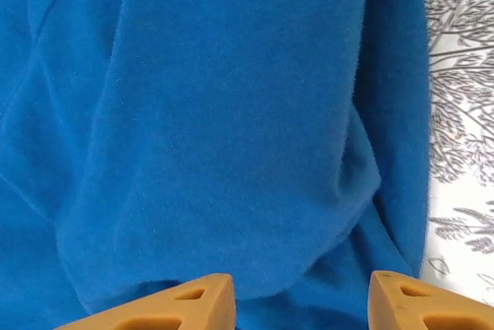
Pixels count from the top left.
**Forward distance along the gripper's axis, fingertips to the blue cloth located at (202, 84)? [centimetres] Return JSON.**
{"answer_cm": 5.0}

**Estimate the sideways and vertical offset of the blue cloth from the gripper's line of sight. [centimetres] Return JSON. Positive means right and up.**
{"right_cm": -3.0, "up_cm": 3.5}

